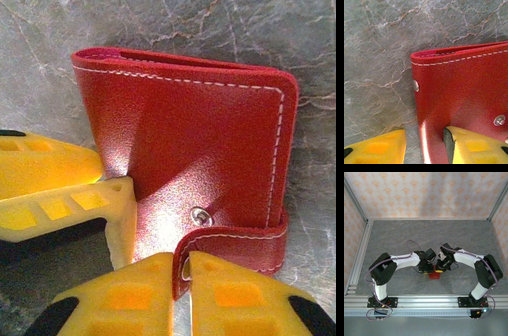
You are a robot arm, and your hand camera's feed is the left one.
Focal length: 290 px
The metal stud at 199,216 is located 1.9 centimetres from the end effector's fingertips.
